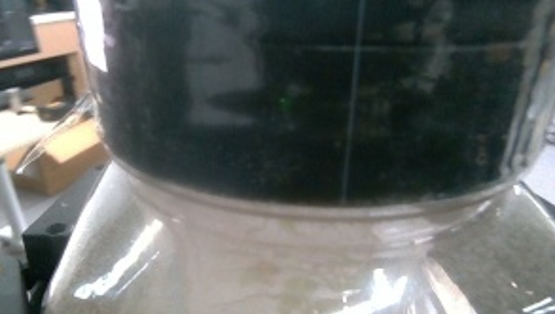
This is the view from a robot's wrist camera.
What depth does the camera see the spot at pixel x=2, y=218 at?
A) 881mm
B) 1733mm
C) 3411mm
B) 1733mm
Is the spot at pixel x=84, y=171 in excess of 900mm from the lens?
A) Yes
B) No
A) Yes
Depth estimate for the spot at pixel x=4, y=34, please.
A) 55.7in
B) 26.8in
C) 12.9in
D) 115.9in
A) 55.7in
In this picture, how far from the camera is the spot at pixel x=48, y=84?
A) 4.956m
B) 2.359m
B) 2.359m
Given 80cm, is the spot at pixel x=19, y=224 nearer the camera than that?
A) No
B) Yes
A) No
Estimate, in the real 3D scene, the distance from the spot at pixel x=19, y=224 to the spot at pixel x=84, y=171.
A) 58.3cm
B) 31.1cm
A) 58.3cm
